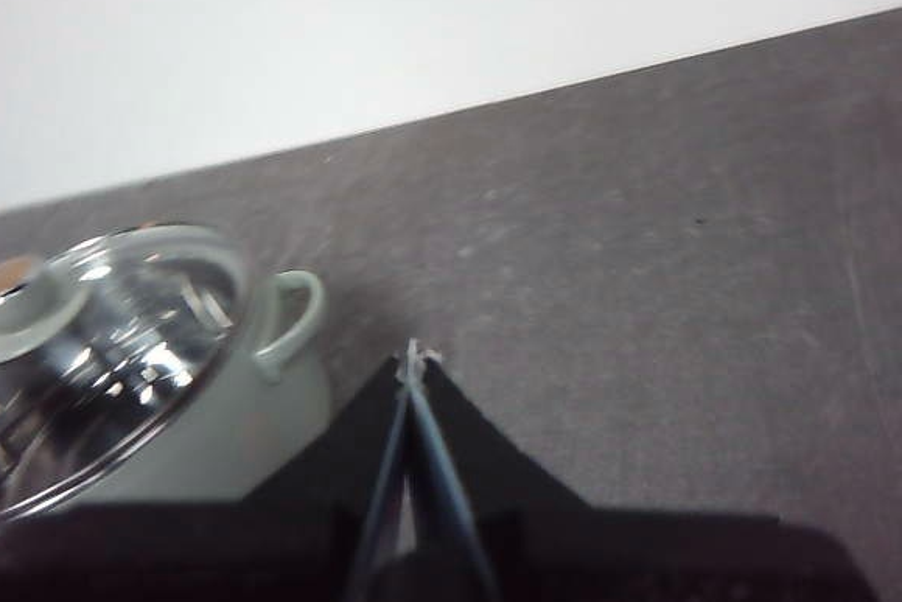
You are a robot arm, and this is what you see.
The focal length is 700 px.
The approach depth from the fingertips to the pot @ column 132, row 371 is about 31 cm.
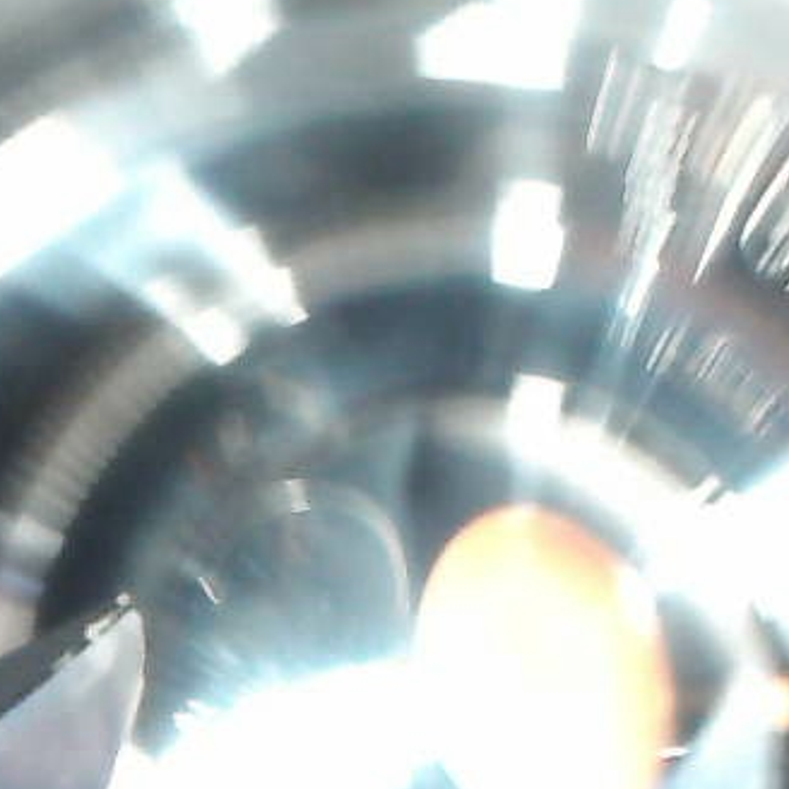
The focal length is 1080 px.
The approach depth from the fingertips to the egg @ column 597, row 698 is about 8 cm.
